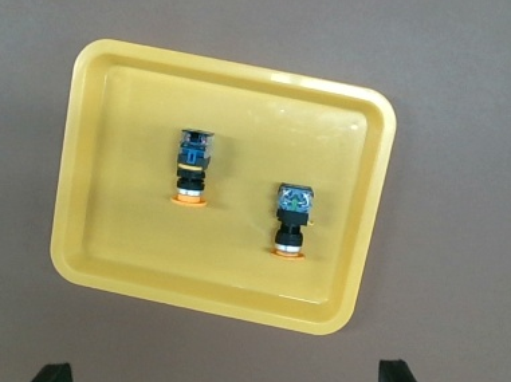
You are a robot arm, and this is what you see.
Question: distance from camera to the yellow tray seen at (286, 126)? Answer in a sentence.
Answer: In this image, the depth of the yellow tray seen at (286, 126) is roughly 54.9 cm.

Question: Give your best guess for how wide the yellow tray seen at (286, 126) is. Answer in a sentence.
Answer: The yellow tray seen at (286, 126) measures 33.1 cm across.

